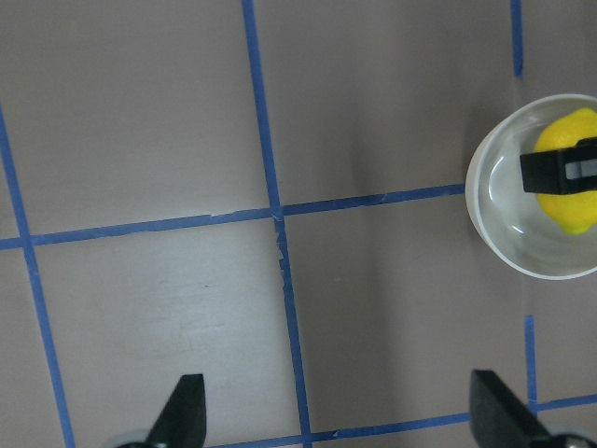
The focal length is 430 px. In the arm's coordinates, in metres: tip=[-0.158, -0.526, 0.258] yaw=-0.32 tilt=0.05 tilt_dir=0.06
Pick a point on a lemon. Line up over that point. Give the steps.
Lemon: pixel (573, 212)
Where the gripper would land: (303, 258)
Offset right in the picture: about 0.217 m
Offset up in the picture: about 0.047 m
Picture right, in the arm's axes = (cos(yaw), sin(yaw)) = (cos(-0.32), sin(-0.32)) = (0.949, -0.315)
Picture up, in the arm's axes = (-sin(yaw), cos(yaw)) = (0.315, 0.949)
Move = offset right * picture right + offset up * picture up = 0.217 * (0.949, -0.315) + 0.047 * (0.315, 0.949) = (0.221, -0.024) m
Target = tip + move = (-0.158, -0.526) + (0.221, -0.024) = (0.063, -0.550) m
Distance to move = sqrt(0.221^2 + (-0.024)^2) = 0.222 m
Lined up to begin with (within 0.02 m)? 0.222 >= 0.02, so no
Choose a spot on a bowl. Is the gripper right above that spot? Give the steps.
Bowl: pixel (508, 218)
Where the gripper would land: (303, 258)
Offset right in the picture: about 0.201 m
Offset up in the picture: about 0.036 m
Picture right, in the arm's axes = (cos(yaw), sin(yaw)) = (cos(-0.32), sin(-0.32)) = (0.949, -0.315)
Picture up, in the arm's axes = (-sin(yaw), cos(yaw)) = (0.315, 0.949)
Move = offset right * picture right + offset up * picture up = 0.201 * (0.949, -0.315) + 0.036 * (0.315, 0.949) = (0.202, -0.029) m
Target = tip + move = (-0.158, -0.526) + (0.202, -0.029) = (0.044, -0.555) m
Distance to move = sqrt(0.202^2 + (-0.029)^2) = 0.204 m
Lined up (within 0.02 m)? 0.204 >= 0.02, so no
